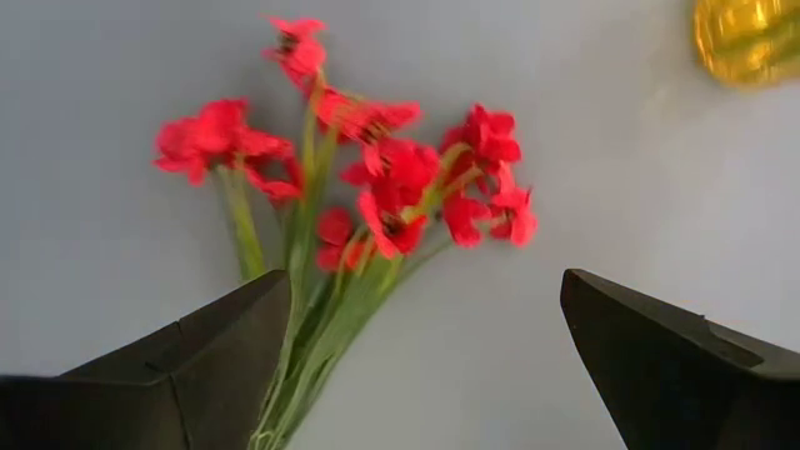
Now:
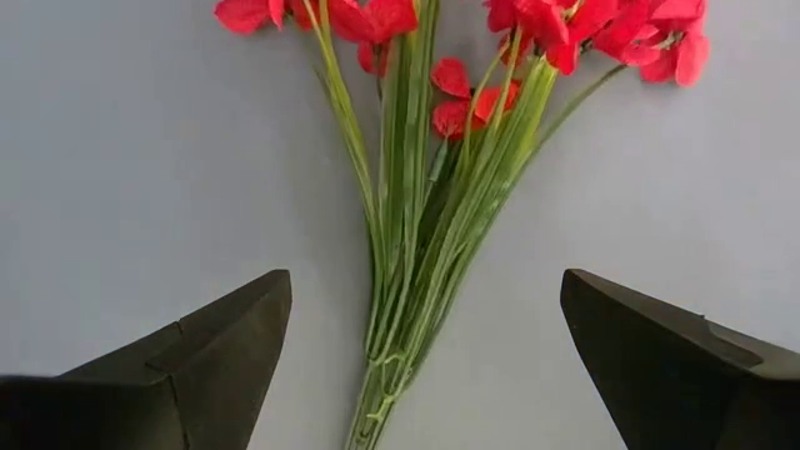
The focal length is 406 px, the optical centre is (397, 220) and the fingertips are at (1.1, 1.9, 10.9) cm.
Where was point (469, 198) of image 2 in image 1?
[336, 321]
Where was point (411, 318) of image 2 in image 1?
[283, 405]
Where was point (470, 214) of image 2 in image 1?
[337, 331]
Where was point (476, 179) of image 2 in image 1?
[342, 308]
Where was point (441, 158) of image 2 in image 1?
[317, 291]
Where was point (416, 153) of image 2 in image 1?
[298, 288]
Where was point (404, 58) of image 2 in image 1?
[295, 216]
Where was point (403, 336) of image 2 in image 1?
[276, 417]
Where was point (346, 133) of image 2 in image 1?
[246, 260]
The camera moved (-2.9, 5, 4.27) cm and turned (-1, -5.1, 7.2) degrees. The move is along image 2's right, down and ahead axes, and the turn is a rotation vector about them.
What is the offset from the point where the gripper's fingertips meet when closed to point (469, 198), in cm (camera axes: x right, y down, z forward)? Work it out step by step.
Match in image 1: (336, 321)
Lens distortion: small
Without the rotation = (336, 321) rotated by (1, 5.1, -7.2) degrees = (385, 317)
Parallax in y = 317 - 198 = 119 px
Pixels from centre = 317 - 220 = 97 px
Depth = (focal length * move down - pixels from centre * move ahead) / parallax = (406 * 5 - 97 * 4.27) / 119 = (2030 - 414.19) / 119 = 1615.81 / 119 = 13.6 cm
Right of the camera = (x - centre x) * depth / focal length = (469 - 397) * 13.6 / 406 = 2.4 cm
Down from the camera = (y - centre y) * depth / focal length = (198 - 220) * 13.6 / 406 = -0.7 cm
Offset = (right, down, depth) - fingertips = (2.4, -0.7, 13.6) - (1.1, 1.9, 10.9) = (1.3, -2.6, 2.7) cm
Between the fingers? no
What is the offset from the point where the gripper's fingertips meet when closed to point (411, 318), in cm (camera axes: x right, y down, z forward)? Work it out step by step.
Match in image 1: (283, 405)
Lens distortion: small
Without the rotation = (283, 405) rotated by (1, 5.1, -7.2) degrees = (345, 404)
Parallax in y = 404 - 318 = 86 px
Pixels from centre = 404 - 220 = 184 px
Depth = (focal length * move down - pixels from centre * move ahead) / parallax = (406 * 5 - 184 * 4.27) / 86 = (2030 - 785.68) / 86 = 1244.32 / 86 = 14.5 cm
Right of the camera = (x - centre x) * depth / focal length = (411 - 397) * 14.5 / 406 = 0.5 cm
Down from the camera = (y - centre y) * depth / focal length = (318 - 220) * 14.5 / 406 = 3.5 cm
Offset = (right, down, depth) - fingertips = (0.5, 3.5, 14.5) - (1.1, 1.9, 10.9) = (-0.6, 1.6, 3.6) cm
Between the fingers? no
